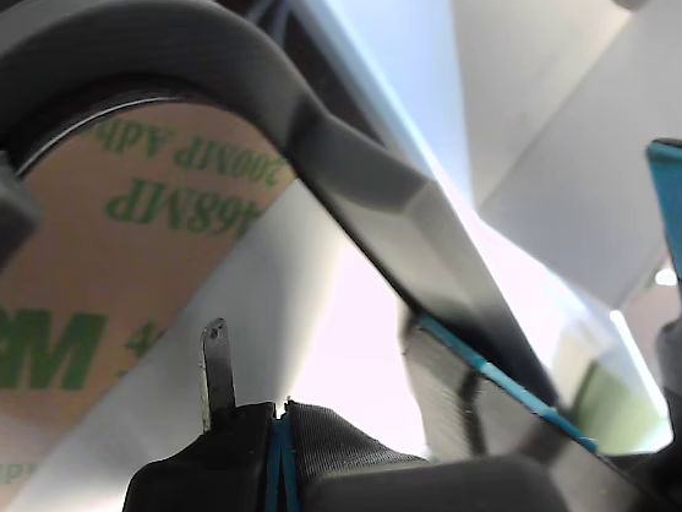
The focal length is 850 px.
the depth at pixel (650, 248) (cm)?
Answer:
29.8 cm
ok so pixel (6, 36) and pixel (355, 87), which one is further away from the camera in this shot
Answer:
pixel (355, 87)
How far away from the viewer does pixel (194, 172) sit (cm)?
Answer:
10.0 cm
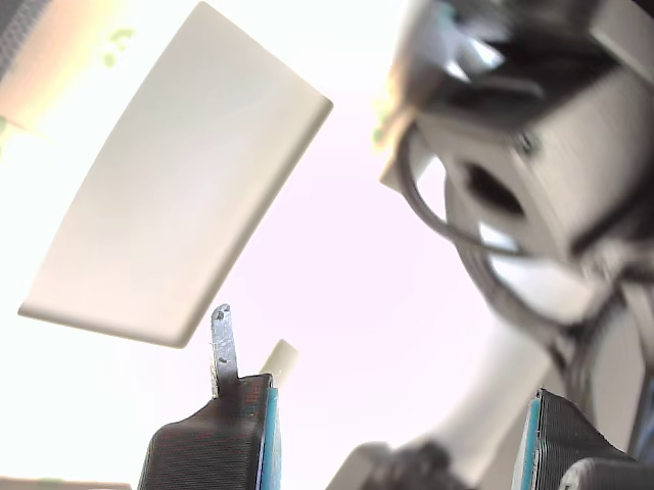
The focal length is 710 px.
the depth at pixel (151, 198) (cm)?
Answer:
21.0 cm
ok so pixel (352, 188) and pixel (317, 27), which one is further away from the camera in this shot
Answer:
pixel (352, 188)
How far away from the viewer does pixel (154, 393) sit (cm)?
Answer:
25.4 cm
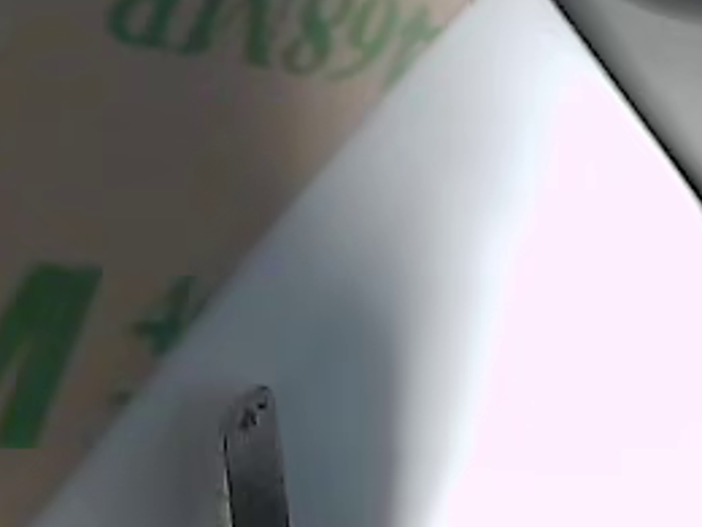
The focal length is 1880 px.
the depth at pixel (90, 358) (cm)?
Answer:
10.5 cm
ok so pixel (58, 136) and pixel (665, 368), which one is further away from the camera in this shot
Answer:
pixel (665, 368)
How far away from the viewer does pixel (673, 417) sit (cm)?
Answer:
14.9 cm
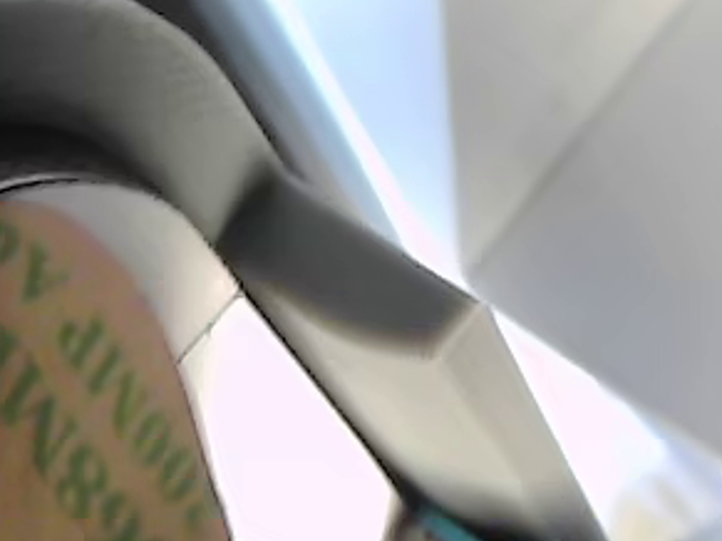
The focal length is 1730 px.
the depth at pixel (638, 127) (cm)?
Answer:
36.4 cm
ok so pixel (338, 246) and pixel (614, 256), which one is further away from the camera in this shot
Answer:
pixel (614, 256)
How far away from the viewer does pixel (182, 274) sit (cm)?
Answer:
12.5 cm
